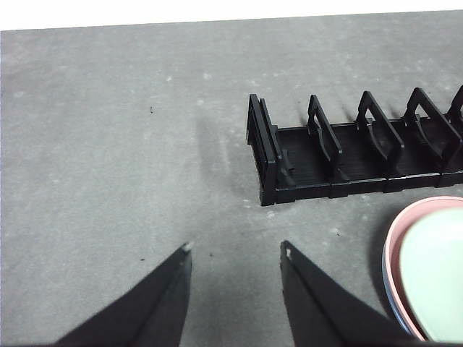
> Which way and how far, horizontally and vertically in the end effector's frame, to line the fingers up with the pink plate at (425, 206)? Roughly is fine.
8 inches to the right; 4 inches down
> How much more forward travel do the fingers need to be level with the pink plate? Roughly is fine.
Approximately 9 inches
